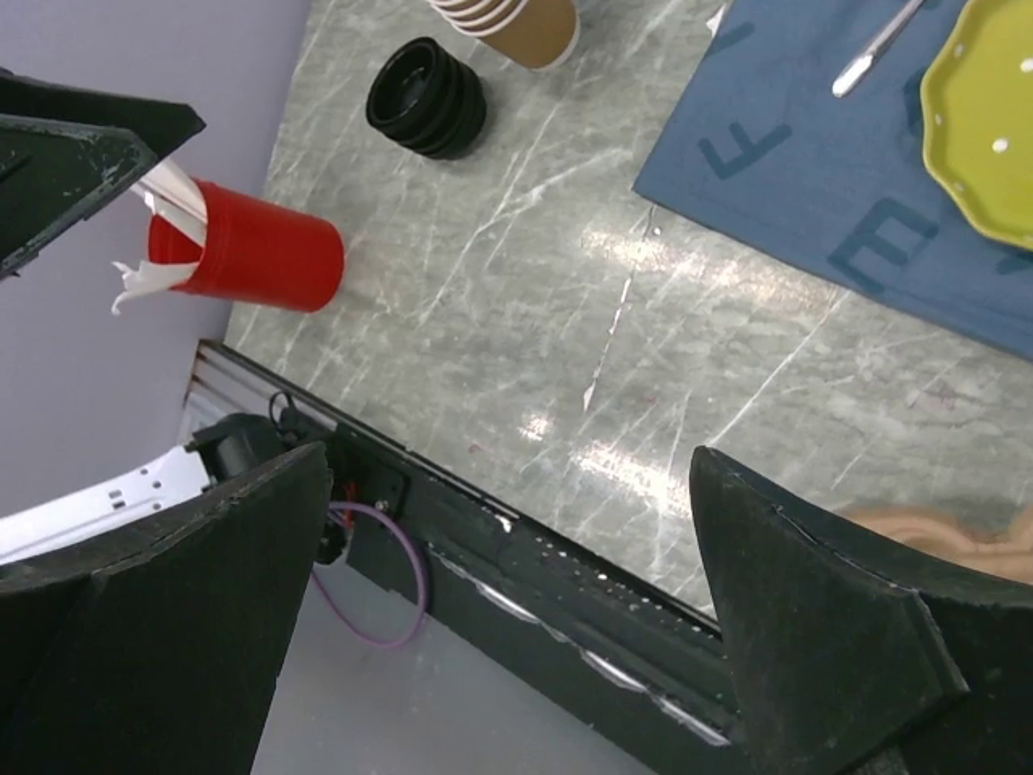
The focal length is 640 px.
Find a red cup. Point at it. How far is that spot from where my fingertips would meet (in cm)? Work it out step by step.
Where the fingertips would meet: at (505, 462), depth ~ 14.9 cm
Red cup: at (267, 254), depth ~ 60.5 cm
Ahead = object depth - fingertip depth = 60.5 - 14.9 = 45.6 cm
Right of the fingertips ~ -24.5 cm
Down from the fingertips ~ -14.3 cm
Distance = sqrt(ahead**2 + right**2 + down**2) = sqrt(45.6**2 + (-24.5)**2 + (-14.3)**2) = 53.7 cm
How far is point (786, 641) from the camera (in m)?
0.09
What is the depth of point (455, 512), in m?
0.58
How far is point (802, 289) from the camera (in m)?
0.43
